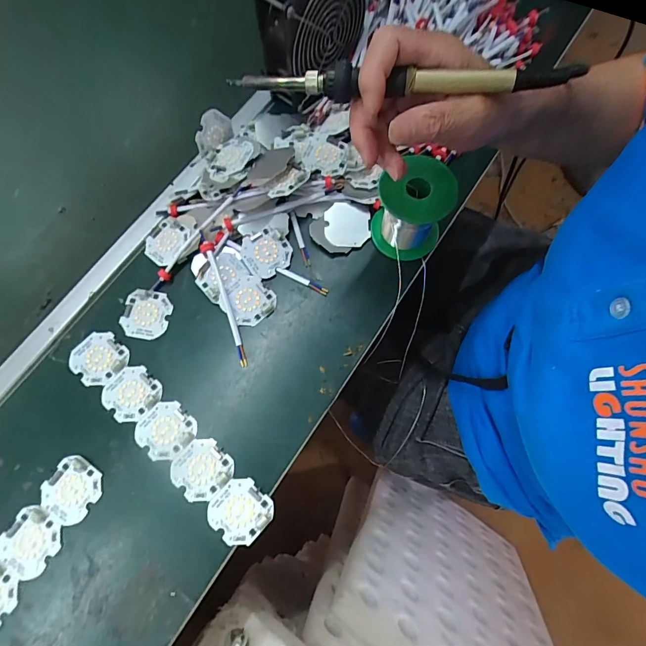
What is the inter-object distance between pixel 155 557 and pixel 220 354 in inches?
6.78

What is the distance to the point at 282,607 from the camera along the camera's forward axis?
0.536 metres

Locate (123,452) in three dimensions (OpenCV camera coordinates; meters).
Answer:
(-0.174, 0.113, 0.341)

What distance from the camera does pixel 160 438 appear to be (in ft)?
1.127

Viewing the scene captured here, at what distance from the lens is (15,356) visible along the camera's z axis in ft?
1.192

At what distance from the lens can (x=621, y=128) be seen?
1.143ft

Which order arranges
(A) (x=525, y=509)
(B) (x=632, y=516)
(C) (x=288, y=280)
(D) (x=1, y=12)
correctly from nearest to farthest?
(B) (x=632, y=516), (C) (x=288, y=280), (A) (x=525, y=509), (D) (x=1, y=12)

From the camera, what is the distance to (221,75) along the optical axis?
482 mm

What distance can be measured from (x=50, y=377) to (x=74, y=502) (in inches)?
4.56

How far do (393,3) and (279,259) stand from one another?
1.103 ft

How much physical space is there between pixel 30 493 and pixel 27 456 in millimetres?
32

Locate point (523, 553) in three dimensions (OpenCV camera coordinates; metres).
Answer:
(0.482, 0.556, 0.941)

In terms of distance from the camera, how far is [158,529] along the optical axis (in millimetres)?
321

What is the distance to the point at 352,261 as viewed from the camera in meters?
0.395

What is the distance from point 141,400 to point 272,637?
28.3 centimetres

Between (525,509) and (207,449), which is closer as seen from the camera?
(207,449)

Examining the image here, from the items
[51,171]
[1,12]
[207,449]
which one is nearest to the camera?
[207,449]

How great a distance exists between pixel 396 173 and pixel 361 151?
29 mm

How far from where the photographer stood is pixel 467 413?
0.444 m

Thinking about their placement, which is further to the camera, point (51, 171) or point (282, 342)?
point (51, 171)

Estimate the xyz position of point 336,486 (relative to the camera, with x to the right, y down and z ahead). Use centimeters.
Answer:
(3.6, 42.9, 102.2)

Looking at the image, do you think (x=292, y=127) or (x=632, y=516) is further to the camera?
(x=292, y=127)

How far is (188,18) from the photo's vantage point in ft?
1.334
